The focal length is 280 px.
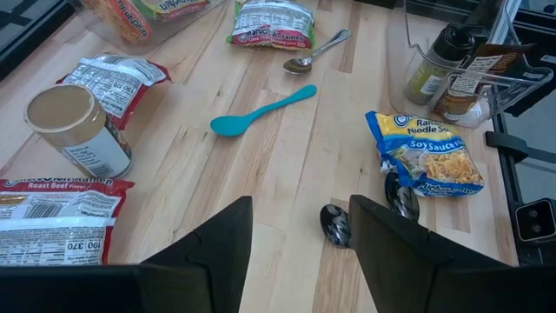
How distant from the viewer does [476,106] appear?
1.328 ft

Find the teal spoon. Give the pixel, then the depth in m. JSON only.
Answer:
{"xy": [263, 110], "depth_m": 0.404}

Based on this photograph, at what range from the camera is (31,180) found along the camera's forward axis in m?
0.299

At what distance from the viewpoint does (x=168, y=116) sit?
394 mm

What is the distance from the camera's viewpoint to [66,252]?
25.8cm

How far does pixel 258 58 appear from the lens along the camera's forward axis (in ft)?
1.532

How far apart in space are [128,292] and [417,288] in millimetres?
60

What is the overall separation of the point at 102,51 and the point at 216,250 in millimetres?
506

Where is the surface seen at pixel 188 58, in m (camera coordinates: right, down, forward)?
(-0.147, -0.163, 0.453)

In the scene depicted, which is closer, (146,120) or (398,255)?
(398,255)

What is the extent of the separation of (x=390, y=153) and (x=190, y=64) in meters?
0.329

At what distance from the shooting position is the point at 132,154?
1.181ft

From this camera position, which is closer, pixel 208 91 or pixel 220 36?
pixel 208 91

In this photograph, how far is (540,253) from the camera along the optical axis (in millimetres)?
317

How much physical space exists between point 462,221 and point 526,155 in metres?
0.166

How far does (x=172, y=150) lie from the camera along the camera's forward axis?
367 millimetres

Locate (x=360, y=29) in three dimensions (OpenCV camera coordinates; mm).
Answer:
(154, -246, 531)

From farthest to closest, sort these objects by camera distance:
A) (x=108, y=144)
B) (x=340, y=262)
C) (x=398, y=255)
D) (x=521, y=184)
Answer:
(x=521, y=184)
(x=340, y=262)
(x=108, y=144)
(x=398, y=255)
